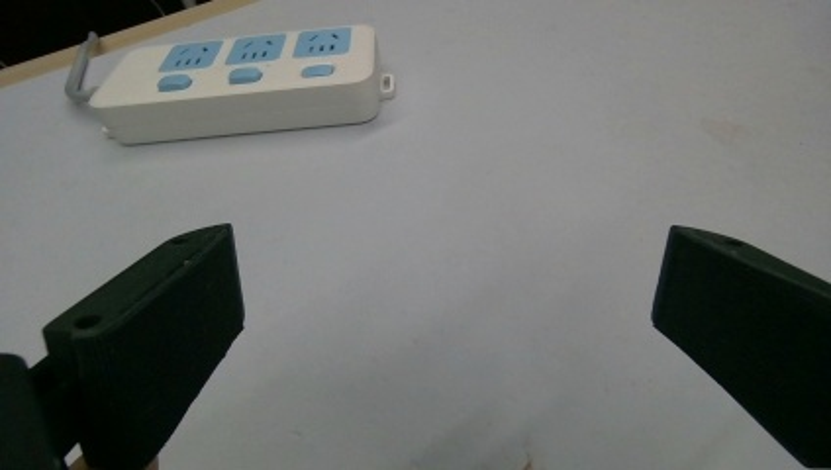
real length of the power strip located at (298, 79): 17 centimeters
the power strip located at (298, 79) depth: 24 centimeters
